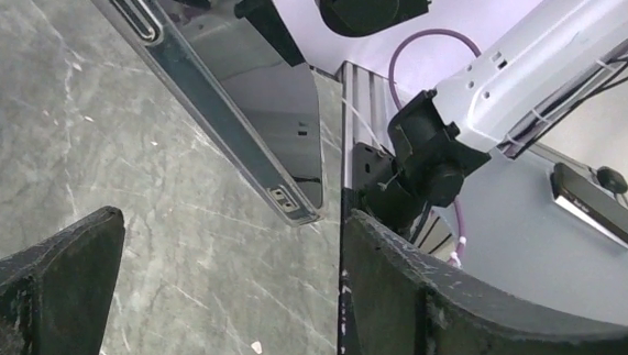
camera-to-spot at pixel <334, 258> distance - 0.483 m
the spot at pixel <96, 60> distance from lens - 0.488 m
closer to camera (the spot at pixel <454, 43> vs the spot at pixel <311, 267>) - the spot at pixel <311, 267>
depth to the spot at pixel <21, 117> - 0.398 m
